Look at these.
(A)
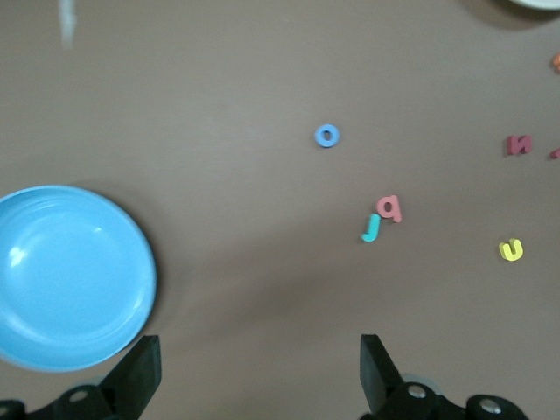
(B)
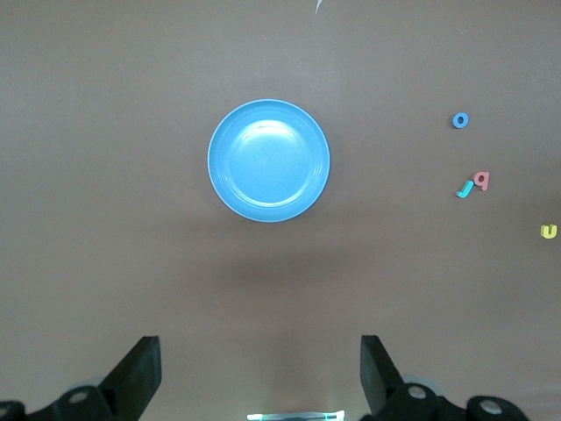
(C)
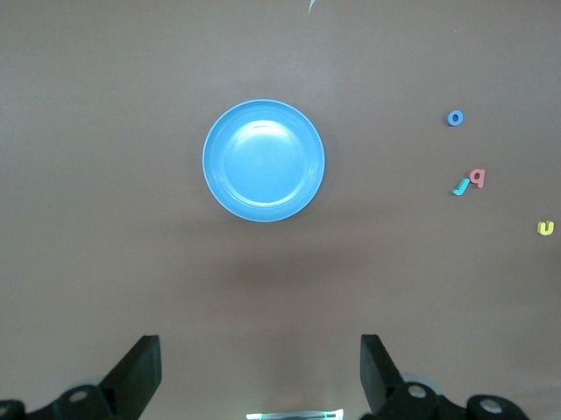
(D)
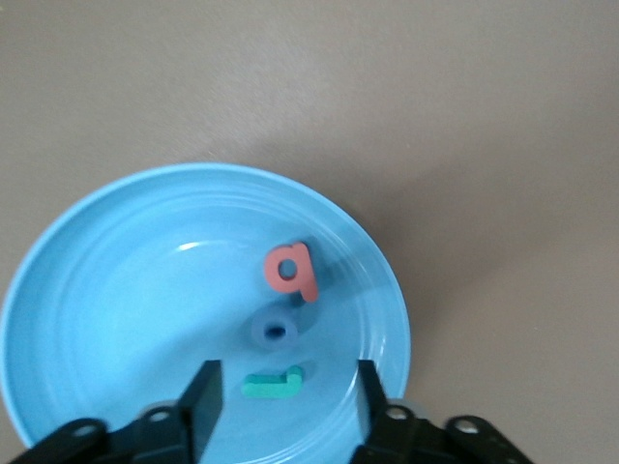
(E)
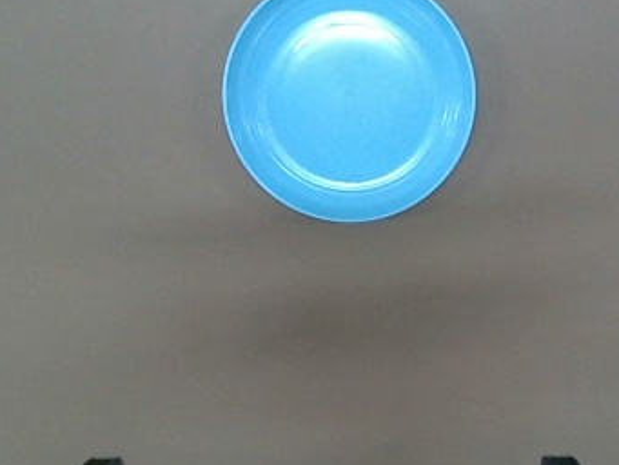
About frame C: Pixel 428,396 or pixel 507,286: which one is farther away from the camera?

Pixel 507,286 is further away.

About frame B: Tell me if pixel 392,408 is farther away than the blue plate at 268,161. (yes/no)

no

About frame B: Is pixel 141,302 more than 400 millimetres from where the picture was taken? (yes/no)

yes

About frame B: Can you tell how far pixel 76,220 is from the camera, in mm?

Roughly 588 millimetres from the viewpoint.

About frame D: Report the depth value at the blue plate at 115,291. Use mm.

It's about 193 millimetres away.

